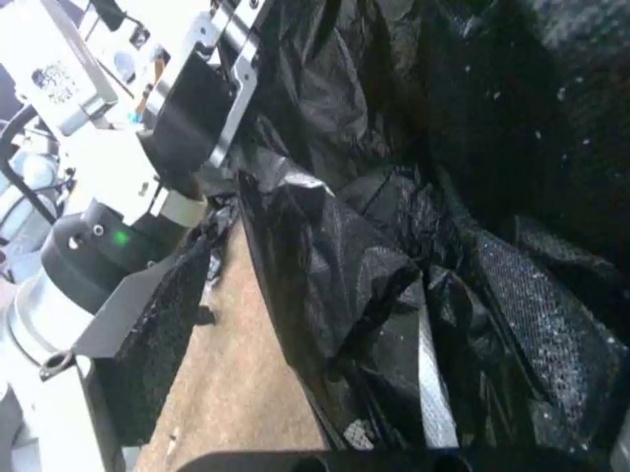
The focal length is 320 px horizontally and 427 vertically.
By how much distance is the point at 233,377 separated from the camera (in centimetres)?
78.7

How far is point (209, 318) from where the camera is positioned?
90.7 cm

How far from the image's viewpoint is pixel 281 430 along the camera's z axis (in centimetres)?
64.4

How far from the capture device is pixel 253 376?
0.74 meters

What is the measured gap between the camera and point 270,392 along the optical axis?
0.70 metres

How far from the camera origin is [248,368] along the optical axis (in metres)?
0.77

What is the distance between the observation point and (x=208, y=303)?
37.41 inches

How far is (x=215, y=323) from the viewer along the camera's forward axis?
903 mm
